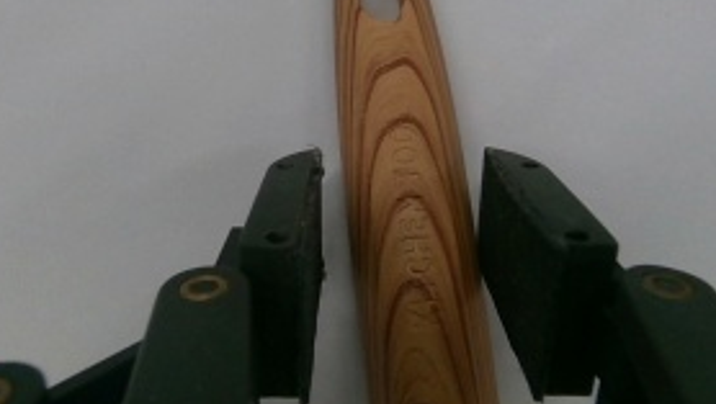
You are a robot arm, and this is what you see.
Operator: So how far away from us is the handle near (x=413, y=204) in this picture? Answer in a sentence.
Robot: The handle near (x=413, y=204) sits about 106 millimeters away.
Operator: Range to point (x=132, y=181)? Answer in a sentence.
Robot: That's 121 millimeters.
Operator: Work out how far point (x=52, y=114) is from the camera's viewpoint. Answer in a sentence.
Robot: Point (x=52, y=114) sits about 124 millimeters away.
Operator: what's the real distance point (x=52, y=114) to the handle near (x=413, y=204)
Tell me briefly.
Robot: Straight line: 84 millimeters.
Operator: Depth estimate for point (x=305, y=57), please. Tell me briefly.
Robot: Around 124 millimeters.
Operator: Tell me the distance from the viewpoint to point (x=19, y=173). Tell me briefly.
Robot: 122 millimeters or so.
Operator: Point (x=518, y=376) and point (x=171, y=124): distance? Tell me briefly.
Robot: About 91 millimeters apart.
